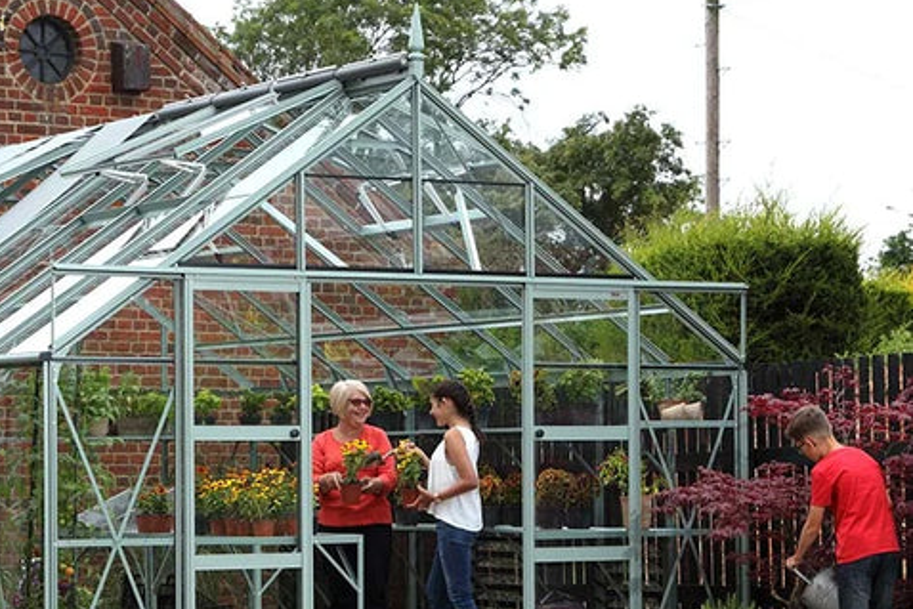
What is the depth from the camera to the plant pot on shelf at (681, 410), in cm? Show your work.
Edge pixels: (659, 412), (704, 410)
Actual size across the view ≈ 26.0 cm
Apparent size = sqrt((704 - 659)^2 + (412 - 410)^2) = 45 px
Focal length ≈ 2340 px
Distance = focal length * actual size / apparent size = 2340 * 26.0 / 45 = 1352.0 cm
